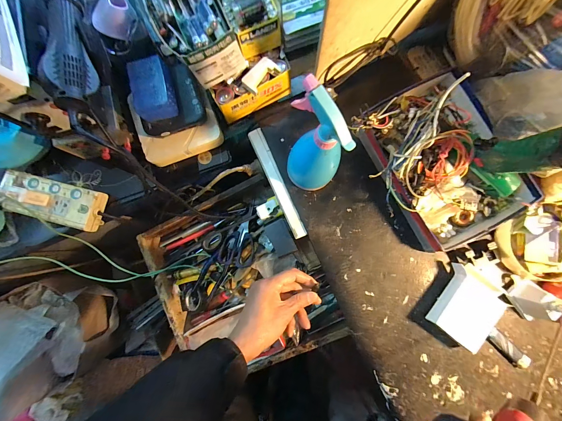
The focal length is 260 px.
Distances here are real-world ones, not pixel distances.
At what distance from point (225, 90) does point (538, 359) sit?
706 mm

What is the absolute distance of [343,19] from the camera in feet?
1.038

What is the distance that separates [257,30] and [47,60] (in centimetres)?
27.2

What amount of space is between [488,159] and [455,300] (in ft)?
0.759

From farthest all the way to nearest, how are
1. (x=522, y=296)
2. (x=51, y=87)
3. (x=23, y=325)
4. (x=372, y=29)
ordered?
1. (x=23, y=325)
2. (x=522, y=296)
3. (x=372, y=29)
4. (x=51, y=87)

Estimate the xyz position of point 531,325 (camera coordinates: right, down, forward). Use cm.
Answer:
(43.2, 19.8, 44.1)

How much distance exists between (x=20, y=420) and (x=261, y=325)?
0.929 m

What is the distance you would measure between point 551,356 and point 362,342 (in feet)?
1.043

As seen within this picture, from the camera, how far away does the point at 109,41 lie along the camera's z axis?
0.370m

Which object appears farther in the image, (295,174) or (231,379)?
(295,174)

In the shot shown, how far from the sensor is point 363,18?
1.128ft

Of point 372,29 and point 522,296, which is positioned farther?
point 522,296

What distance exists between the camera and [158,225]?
2.023ft

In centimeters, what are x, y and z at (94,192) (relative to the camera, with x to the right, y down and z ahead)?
(-33.4, -3.2, 46.0)

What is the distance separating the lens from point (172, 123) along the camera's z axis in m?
0.429

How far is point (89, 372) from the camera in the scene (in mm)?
880

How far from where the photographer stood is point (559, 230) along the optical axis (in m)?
0.413

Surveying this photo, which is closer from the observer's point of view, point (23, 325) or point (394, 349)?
point (394, 349)

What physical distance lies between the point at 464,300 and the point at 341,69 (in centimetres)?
43.4

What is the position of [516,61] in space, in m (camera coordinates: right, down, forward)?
(0.364, -0.230, 0.396)

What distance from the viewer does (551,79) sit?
358mm

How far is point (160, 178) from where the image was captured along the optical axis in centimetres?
49.0

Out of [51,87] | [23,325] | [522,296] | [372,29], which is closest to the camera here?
[51,87]
